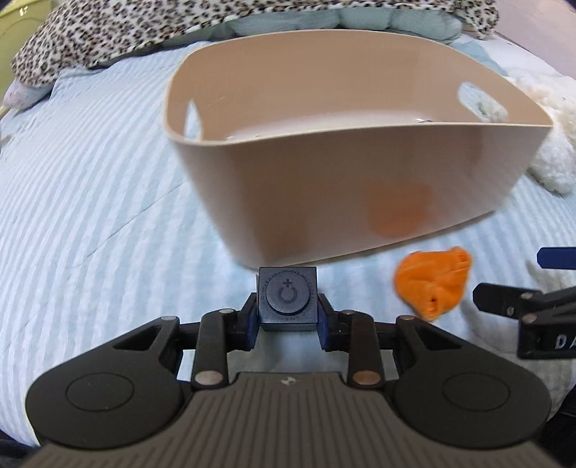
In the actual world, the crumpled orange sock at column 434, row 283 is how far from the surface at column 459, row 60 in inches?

10.4 inches

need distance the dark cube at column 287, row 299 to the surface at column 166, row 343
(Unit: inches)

2.6 inches

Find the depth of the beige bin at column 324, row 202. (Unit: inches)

5.1 inches

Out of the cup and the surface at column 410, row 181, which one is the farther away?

I can't spot any cup.

